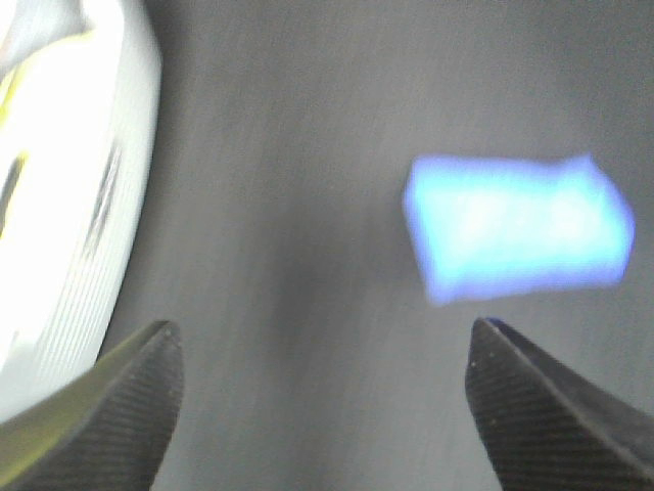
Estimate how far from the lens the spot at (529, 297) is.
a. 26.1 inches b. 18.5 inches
b.
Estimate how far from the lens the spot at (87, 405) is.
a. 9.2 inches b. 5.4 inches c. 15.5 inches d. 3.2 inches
d.
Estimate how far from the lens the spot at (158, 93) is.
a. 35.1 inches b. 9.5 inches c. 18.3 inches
c.
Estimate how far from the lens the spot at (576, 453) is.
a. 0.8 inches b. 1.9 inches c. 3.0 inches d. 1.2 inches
c.
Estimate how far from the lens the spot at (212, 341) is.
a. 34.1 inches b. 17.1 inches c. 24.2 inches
b.
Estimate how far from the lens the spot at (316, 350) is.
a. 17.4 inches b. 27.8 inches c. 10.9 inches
a.
